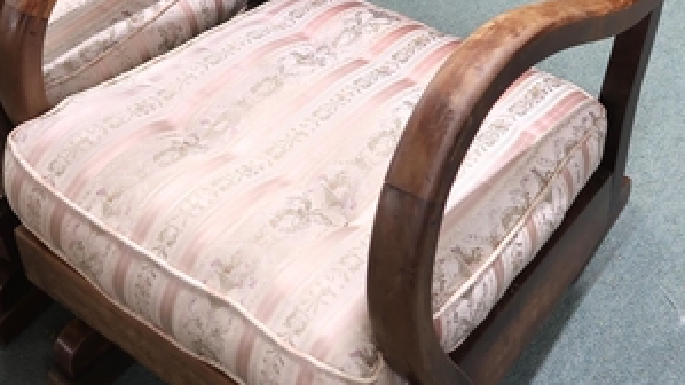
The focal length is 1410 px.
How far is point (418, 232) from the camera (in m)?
1.197
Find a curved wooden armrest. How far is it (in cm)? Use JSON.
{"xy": [454, 140], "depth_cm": 119.7}
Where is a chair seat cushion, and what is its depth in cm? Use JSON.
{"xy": [289, 195], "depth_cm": 139.3}
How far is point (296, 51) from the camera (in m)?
1.596
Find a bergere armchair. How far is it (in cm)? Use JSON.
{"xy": [369, 120], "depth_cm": 148.1}
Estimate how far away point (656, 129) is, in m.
2.019
